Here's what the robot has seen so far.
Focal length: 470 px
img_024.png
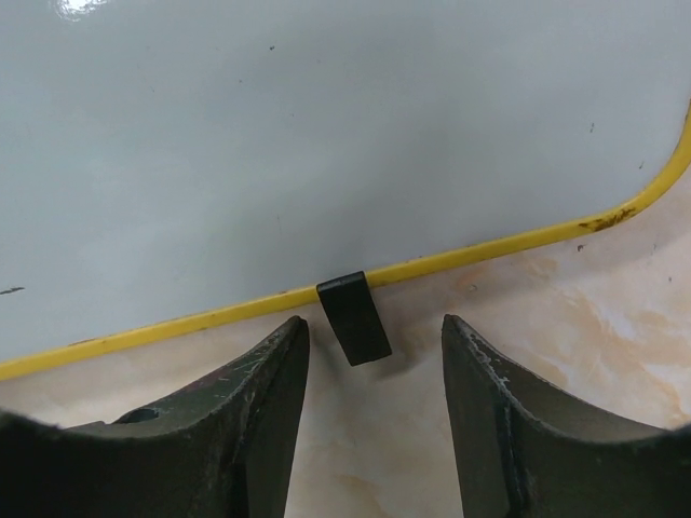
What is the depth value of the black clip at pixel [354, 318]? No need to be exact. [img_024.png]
13 cm
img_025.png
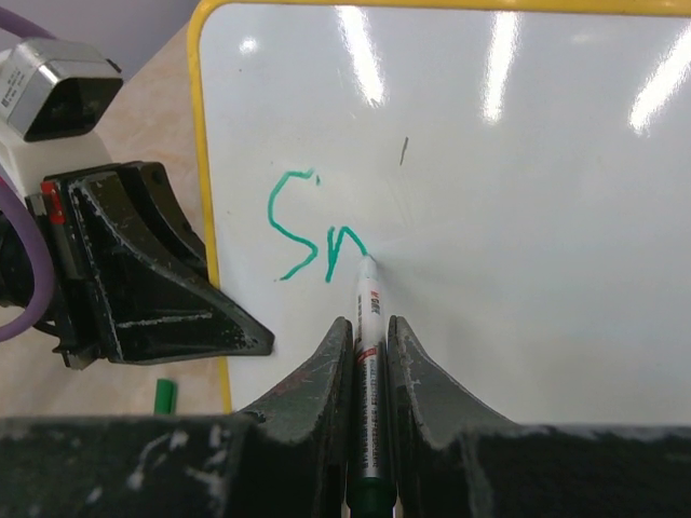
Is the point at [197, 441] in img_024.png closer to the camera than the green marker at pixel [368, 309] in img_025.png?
Yes
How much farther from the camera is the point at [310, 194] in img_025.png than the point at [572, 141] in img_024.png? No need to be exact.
11 cm
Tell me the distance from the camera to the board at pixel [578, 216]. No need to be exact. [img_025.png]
16 cm
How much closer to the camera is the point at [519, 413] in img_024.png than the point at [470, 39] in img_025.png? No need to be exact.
8 cm
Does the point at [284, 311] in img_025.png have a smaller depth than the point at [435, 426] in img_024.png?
No
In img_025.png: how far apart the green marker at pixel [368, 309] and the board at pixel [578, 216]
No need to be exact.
8 cm
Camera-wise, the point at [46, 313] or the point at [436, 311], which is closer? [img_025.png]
The point at [436, 311]
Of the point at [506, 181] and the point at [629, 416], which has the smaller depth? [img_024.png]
The point at [506, 181]
